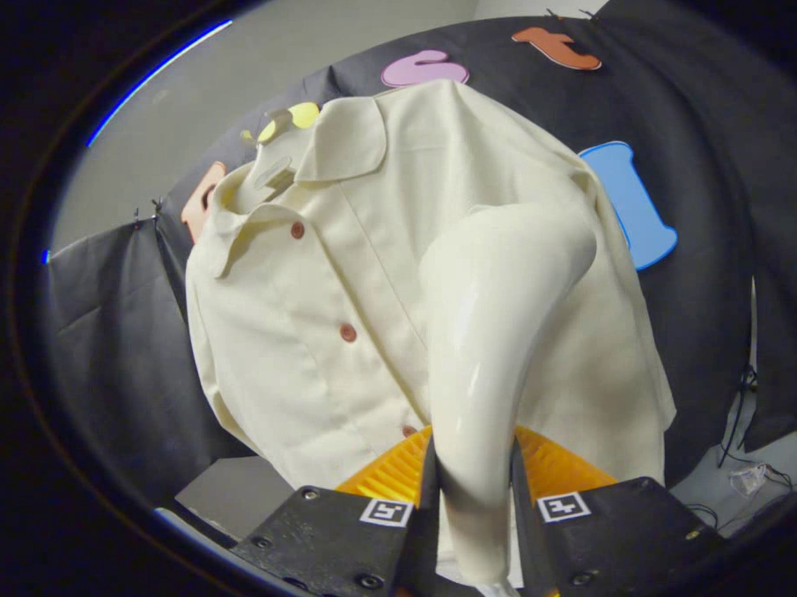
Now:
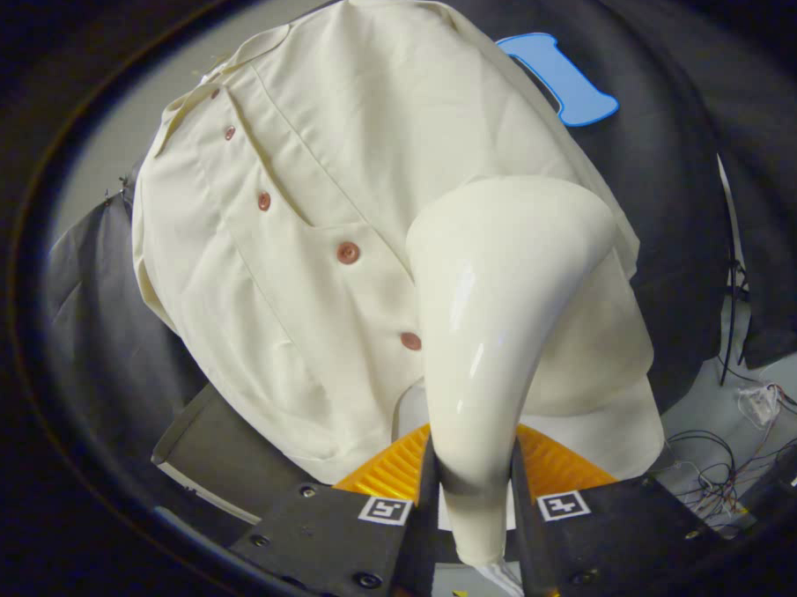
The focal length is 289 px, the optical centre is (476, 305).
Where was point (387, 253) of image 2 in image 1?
hidden
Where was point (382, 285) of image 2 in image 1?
hidden
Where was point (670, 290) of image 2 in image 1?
[690, 402]
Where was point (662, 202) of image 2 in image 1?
[698, 330]
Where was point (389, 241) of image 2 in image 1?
hidden
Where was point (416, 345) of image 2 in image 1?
hidden
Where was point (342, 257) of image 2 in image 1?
hidden
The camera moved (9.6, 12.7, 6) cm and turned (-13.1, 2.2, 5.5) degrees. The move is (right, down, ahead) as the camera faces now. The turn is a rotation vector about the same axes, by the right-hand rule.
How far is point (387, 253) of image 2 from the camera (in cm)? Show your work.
Match in image 1: hidden, so can't triangulate
Estimated depth: about 16.8 cm
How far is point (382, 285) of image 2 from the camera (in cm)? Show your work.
Match in image 1: hidden, so can't triangulate
Estimated depth: about 17.3 cm
